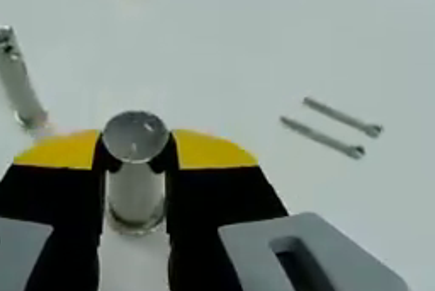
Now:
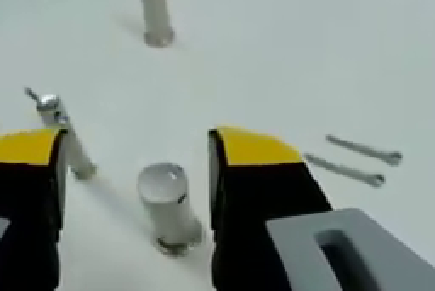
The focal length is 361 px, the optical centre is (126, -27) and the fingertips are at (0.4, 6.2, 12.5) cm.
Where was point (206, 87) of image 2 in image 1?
[171, 34]
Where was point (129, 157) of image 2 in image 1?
[88, 103]
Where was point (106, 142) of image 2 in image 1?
[59, 83]
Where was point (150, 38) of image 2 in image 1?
out of view
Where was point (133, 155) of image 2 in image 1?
[92, 101]
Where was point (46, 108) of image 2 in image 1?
out of view
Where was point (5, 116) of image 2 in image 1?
out of view
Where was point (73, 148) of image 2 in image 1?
[25, 90]
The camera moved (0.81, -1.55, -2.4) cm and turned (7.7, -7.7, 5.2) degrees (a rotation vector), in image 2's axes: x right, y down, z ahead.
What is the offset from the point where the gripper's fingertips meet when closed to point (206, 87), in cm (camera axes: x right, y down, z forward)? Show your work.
In image 1: (171, 34)
Lens distortion: too large to triangulate
Estimated depth ≈ 24.1 cm
Right of the camera ≈ 5.6 cm
Down from the camera ≈ 8.0 cm
From the fingertips = (right, down, depth) - fingertips = (5.6, 8.0, 24.1) - (0.4, 6.2, 12.5) = (5.2, 1.8, 11.6) cm
Is that point where the fingertips would close? no
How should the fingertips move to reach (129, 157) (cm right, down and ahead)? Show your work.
In image 1: (88, 103)
Lens distortion: too large to triangulate
Estimated depth ≈ 20.1 cm
Right of the camera ≈ 0.2 cm
Down from the camera ≈ 11.3 cm
From the fingertips = (right, down, depth) - fingertips = (0.2, 11.3, 20.1) - (0.4, 6.2, 12.5) = (-0.2, 5.1, 7.6) cm
Is that point where the fingertips would close? no
